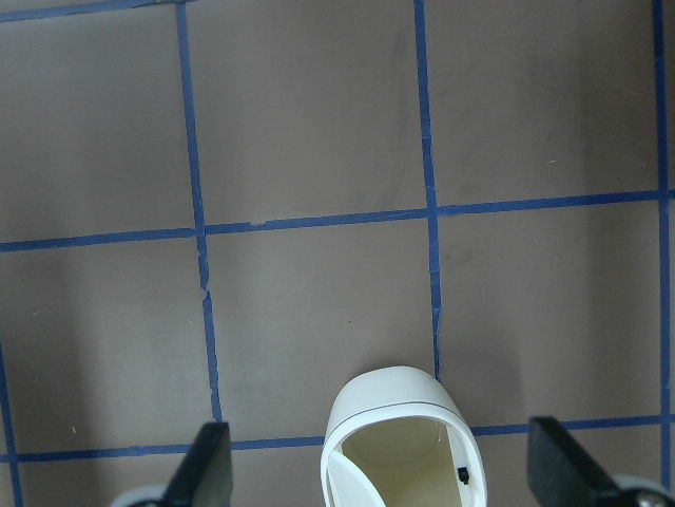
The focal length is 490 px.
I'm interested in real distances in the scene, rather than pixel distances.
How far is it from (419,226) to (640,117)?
243 mm

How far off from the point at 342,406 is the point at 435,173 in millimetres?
243

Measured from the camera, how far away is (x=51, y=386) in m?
0.531

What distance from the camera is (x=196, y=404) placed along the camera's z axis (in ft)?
1.734

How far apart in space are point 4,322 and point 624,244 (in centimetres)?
66.0

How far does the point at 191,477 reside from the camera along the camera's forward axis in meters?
0.114

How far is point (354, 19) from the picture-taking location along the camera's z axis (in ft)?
1.574

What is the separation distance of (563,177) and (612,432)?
27.6cm

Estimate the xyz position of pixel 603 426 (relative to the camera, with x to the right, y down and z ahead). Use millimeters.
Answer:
(277, 187, 517)

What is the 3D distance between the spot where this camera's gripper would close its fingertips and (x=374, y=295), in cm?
35.1

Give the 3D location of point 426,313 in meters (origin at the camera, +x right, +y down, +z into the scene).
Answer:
(0.087, 0.066, 0.510)

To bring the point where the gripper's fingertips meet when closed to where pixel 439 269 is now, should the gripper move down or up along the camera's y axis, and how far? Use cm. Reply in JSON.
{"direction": "up", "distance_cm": 4.0}

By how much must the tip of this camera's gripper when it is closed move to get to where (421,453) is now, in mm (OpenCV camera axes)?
(71, 156, 357)

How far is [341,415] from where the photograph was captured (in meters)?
0.408

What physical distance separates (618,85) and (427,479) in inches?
17.09

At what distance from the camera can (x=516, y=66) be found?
480 millimetres

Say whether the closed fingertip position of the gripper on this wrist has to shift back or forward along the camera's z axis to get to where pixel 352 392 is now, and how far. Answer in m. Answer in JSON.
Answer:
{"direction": "forward", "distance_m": 0.283}

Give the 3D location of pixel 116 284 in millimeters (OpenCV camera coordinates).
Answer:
(-241, 36, 517)

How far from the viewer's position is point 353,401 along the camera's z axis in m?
0.418

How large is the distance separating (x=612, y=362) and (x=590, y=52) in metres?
0.316

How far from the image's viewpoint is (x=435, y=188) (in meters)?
0.496

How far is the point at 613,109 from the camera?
1.580 ft
